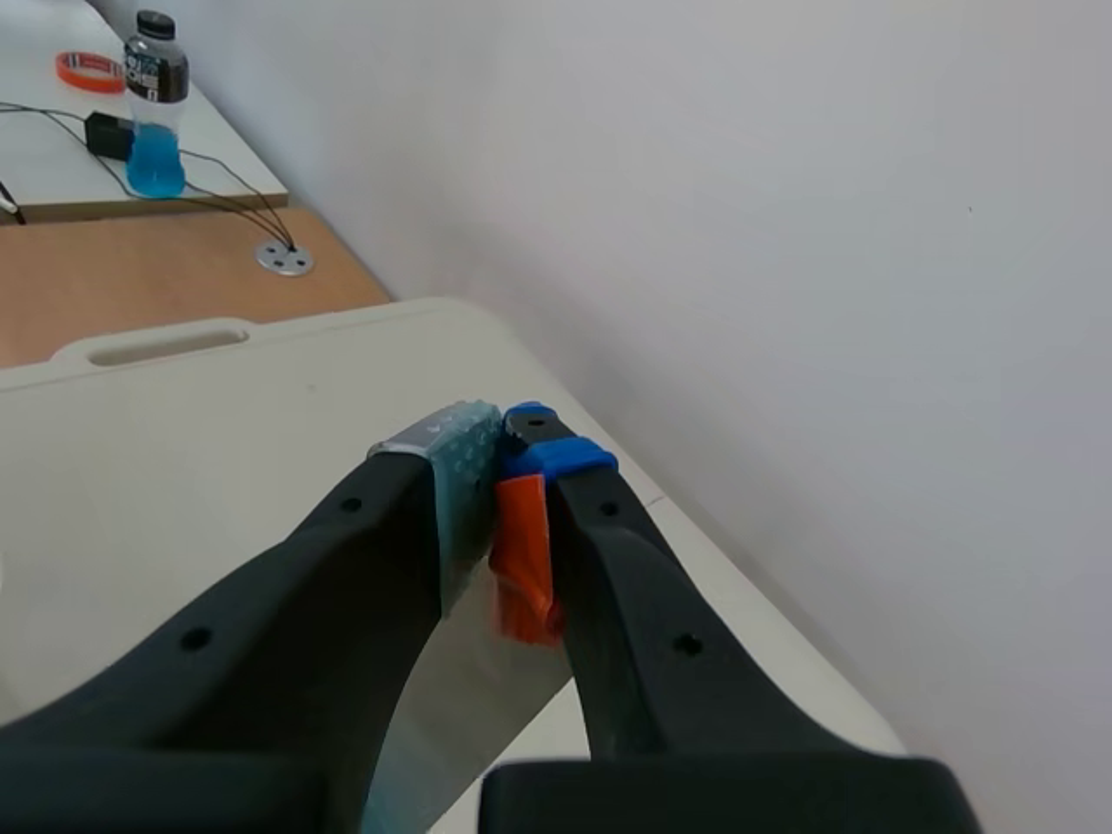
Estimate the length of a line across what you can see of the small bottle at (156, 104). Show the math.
Actual size ~ 6.5 cm
Edges: (129, 104), (183, 104)
Size in the image = 183 - 129 = 54 px
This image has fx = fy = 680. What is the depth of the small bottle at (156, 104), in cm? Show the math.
Distance = focal length * actual size / size in the image = 680 * 6.5 / 54 = 81.9 cm
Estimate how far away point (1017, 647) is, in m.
0.528
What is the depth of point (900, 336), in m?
0.525
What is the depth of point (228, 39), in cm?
106.0
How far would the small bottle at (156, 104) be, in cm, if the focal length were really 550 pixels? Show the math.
Distance = focal length * actual size / size in the image = 550 * 6.5 / 54 = 66.2 cm
